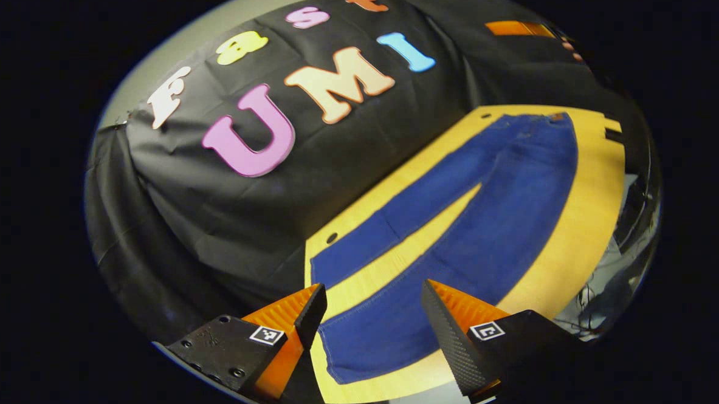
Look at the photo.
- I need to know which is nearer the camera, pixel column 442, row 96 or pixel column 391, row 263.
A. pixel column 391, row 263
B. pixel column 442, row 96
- A
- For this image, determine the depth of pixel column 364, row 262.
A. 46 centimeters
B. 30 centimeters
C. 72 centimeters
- A
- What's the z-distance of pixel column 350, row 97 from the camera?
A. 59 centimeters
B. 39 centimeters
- A
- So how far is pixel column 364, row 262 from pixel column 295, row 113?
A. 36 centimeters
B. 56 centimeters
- B
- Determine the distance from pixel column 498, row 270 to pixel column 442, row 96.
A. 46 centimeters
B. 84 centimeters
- B
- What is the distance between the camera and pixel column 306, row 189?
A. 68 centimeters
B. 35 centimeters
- A
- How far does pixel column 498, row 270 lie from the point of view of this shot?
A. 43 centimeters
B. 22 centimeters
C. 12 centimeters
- B
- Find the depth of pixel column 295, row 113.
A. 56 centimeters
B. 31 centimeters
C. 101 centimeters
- A
